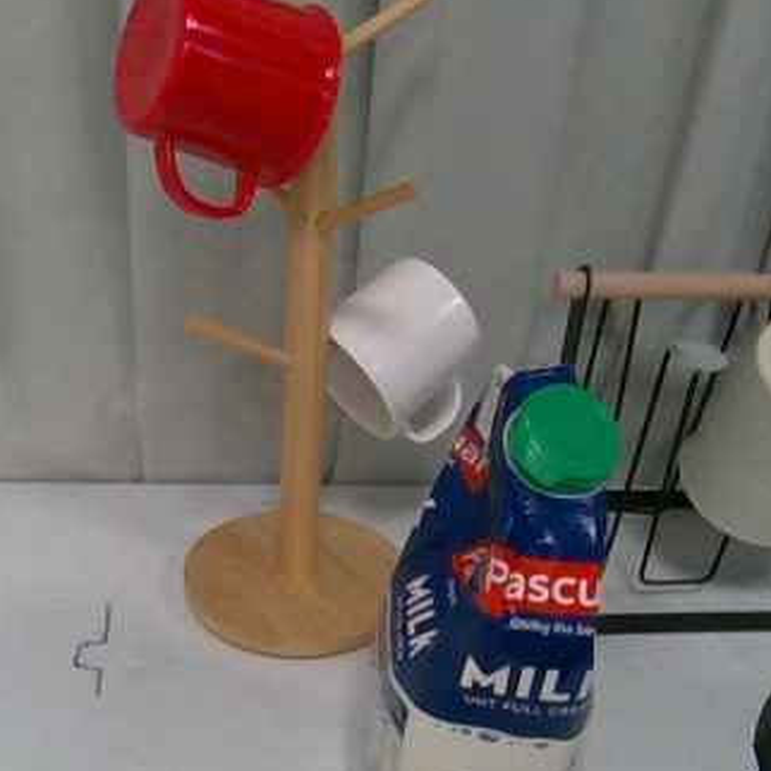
1. Please identify whether the wooden mug tree or the red mug is closer to the gripper's fingertips.
red mug
2. The cup is the destination. Which way should the red mug be pushed: left or right?
right
3. Which direction in the image, down or up, should the cup be moved toward the red mug?
up
4. Moving forward 21 inches, would the gripper's fingertips go farther than the cup? Reply YES or NO.
YES
